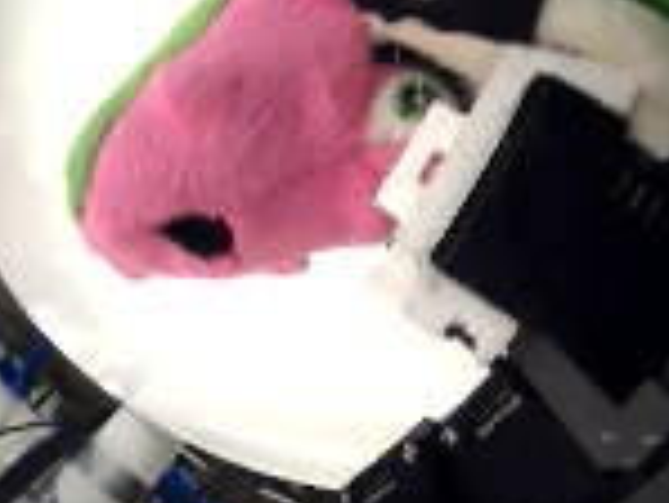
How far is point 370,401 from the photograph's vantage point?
0.177 m

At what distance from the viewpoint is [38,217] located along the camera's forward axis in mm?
234

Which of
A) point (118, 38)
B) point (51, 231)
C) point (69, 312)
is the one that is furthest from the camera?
point (69, 312)

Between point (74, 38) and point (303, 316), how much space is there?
7.18 inches

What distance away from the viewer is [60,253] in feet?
0.792

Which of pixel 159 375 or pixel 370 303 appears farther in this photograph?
pixel 159 375

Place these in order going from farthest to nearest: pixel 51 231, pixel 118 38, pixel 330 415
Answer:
pixel 51 231 → pixel 330 415 → pixel 118 38

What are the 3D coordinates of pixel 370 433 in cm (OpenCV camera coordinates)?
(2.0, 11.0, 19.6)

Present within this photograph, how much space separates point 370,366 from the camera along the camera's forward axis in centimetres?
16.0

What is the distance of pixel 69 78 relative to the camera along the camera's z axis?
0.451 feet

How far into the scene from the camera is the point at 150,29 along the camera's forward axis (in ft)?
0.347

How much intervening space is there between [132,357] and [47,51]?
9.85 inches

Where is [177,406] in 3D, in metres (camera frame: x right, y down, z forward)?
(-0.143, 0.150, 0.296)

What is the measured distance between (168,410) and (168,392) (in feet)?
0.161

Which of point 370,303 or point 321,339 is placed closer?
point 370,303

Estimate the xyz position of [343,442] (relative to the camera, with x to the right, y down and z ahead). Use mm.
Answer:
(5, 126, 214)

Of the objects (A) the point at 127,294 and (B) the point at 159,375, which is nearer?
(A) the point at 127,294

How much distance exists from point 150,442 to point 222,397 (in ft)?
0.797

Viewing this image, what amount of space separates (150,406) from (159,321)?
192mm

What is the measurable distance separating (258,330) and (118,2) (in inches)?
6.68

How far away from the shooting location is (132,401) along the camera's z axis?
36.2cm

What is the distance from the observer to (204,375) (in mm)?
231

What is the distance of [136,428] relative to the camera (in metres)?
0.377
